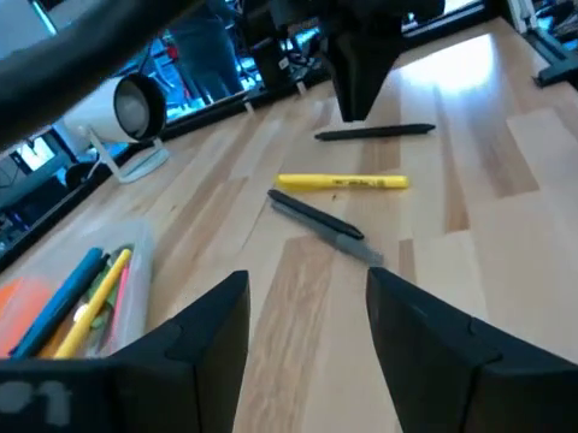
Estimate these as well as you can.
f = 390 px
(1) Distance of the point at x=359, y=160 from the lens?
Solution: 0.383 m
(2) At what distance from the camera does the point at x=495, y=138 appear?
Solution: 0.317 m
(3) The point at x=410, y=360: less than 0.12 m from camera?
Solution: yes
